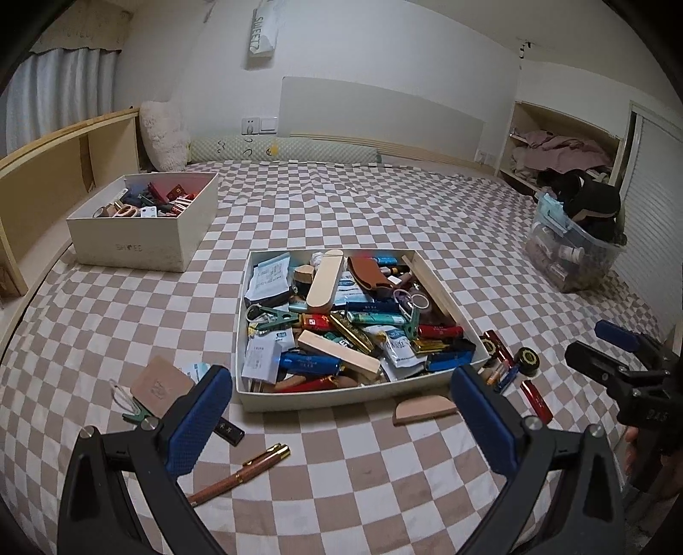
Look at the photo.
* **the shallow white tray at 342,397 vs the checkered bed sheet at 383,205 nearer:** The shallow white tray.
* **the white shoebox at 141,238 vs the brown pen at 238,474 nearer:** The brown pen.
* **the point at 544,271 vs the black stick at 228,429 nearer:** The black stick at 228,429.
